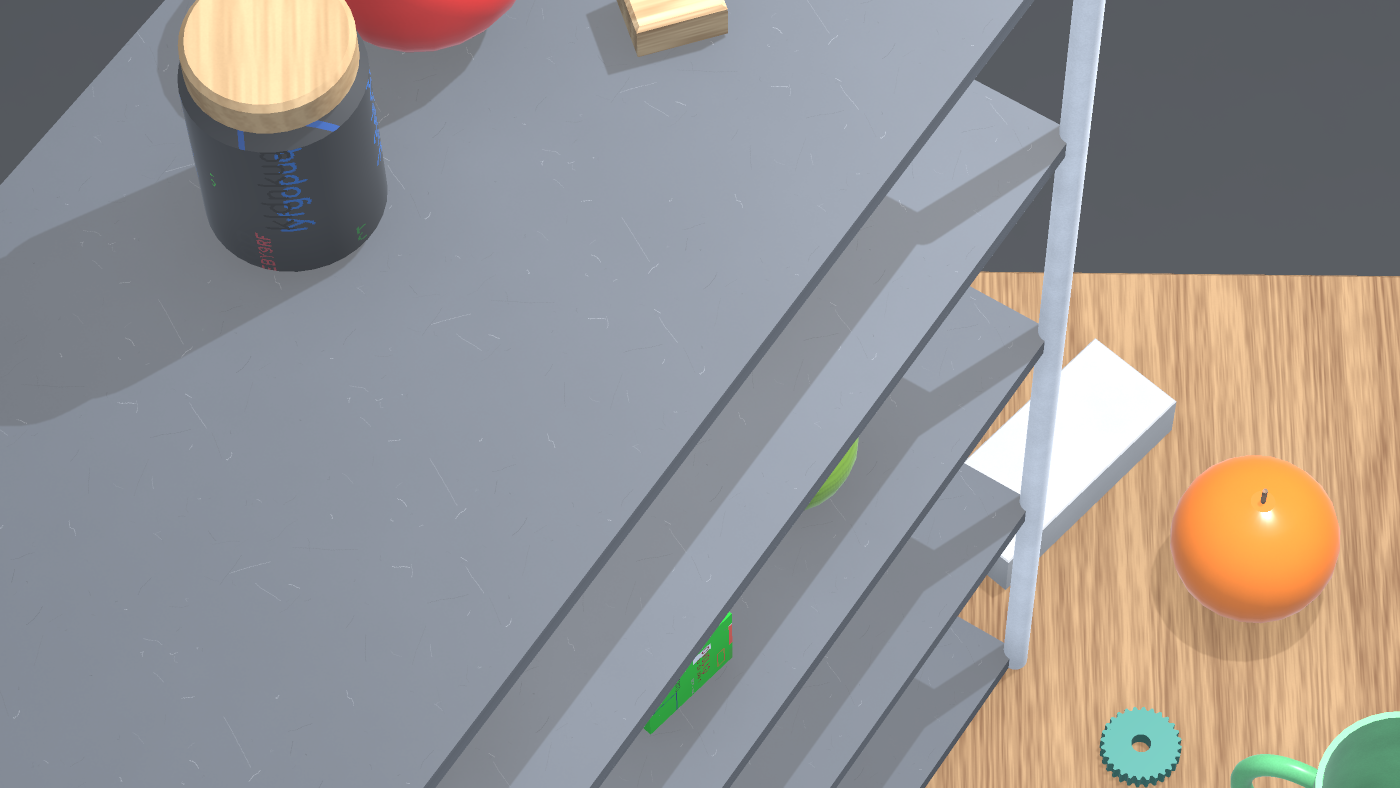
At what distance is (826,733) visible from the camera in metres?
1.727

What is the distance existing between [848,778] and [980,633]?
98 millimetres

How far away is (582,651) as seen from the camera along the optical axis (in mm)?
1425

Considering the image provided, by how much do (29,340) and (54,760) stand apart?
0.500 ft

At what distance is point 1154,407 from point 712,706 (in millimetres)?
448

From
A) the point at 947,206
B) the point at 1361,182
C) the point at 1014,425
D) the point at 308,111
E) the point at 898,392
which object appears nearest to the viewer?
the point at 308,111

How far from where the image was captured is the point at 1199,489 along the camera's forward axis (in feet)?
6.203

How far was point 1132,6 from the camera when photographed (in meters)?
3.041

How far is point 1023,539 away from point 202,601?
60.8 centimetres

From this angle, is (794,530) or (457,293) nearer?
(457,293)

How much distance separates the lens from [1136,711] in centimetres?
189.2

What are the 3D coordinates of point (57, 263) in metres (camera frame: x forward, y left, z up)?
(1.338, 0.212, 0.043)

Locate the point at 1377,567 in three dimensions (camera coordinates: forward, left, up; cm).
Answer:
(193.7, -32.4, -8.3)

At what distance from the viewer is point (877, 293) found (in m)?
1.497

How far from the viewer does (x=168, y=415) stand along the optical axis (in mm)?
1308

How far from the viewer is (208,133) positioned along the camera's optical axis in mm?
1271

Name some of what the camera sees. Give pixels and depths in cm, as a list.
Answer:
- jar (282, 129): 126.1 cm

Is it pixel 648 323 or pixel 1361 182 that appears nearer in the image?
pixel 648 323
